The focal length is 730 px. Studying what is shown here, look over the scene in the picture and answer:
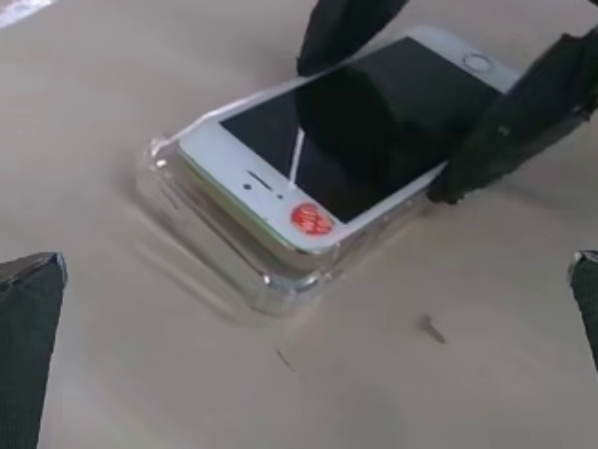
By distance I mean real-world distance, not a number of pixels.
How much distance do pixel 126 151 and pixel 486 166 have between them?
10.1cm

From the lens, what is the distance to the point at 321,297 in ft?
0.60

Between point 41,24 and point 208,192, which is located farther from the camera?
point 41,24

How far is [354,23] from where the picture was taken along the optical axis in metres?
0.23

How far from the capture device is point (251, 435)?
0.15 meters

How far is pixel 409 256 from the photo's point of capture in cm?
19.9

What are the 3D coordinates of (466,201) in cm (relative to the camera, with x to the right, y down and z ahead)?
(5.0, -0.7, 22.0)

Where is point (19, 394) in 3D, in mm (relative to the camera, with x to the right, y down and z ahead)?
(-33, 20, 82)

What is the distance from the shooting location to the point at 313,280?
7.31 inches

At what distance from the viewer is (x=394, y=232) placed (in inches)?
8.02

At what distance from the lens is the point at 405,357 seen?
0.17 metres

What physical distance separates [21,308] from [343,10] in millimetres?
164

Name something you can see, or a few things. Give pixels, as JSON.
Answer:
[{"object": "clear plastic phone case", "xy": [218, 230]}]

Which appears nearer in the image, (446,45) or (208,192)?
(208,192)

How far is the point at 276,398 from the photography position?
0.16m

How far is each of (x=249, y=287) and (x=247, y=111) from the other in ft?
0.18

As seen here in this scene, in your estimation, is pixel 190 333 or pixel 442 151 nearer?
pixel 190 333
